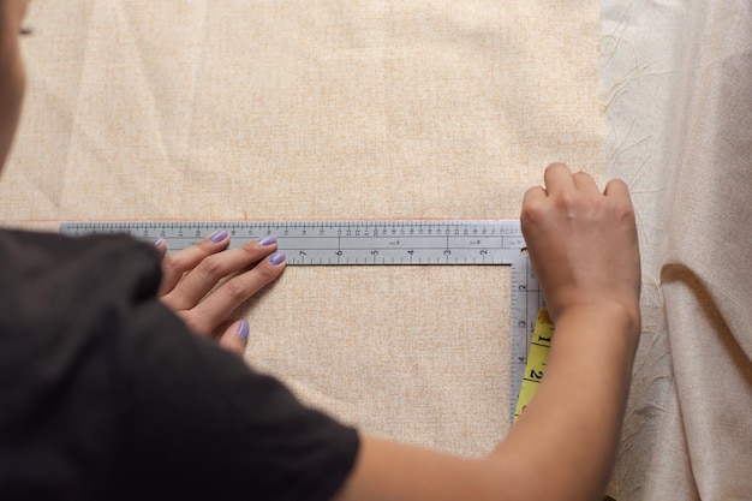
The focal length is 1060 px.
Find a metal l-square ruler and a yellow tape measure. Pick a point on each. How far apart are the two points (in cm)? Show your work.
Metal l-square ruler: at (377, 252), depth ≈ 77.4 cm
Yellow tape measure: at (536, 361), depth ≈ 72.8 cm
Difference across the image ≈ 13.1 cm
Depth difference = 77.4 - 72.8 = 4.6 cm
Total distance = √(difference across the image² + depth difference²) = √(13.1² + 4.6²) = 13.9 cm
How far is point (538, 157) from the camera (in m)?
0.777
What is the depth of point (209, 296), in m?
0.769
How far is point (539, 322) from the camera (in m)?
0.734
